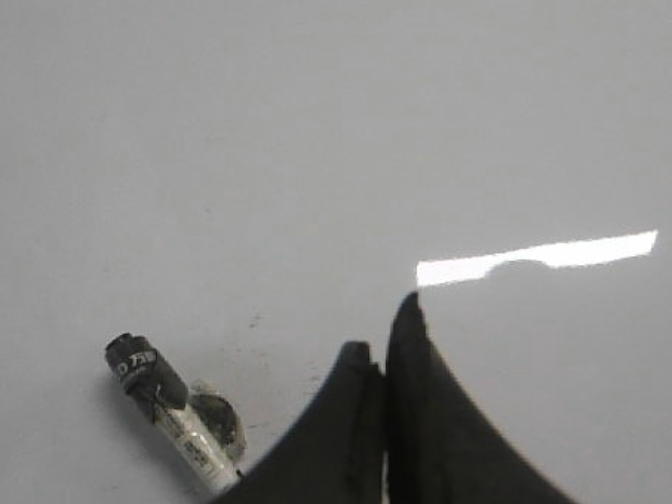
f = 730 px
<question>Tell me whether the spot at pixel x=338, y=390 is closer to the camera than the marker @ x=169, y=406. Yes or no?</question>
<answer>Yes</answer>
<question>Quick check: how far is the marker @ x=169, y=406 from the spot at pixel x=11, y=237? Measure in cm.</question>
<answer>12.0</answer>
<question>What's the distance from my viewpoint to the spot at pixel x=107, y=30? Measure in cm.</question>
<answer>37.9</answer>
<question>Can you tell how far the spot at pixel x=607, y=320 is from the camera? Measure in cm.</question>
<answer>35.3</answer>
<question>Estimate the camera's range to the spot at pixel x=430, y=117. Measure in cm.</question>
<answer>36.7</answer>
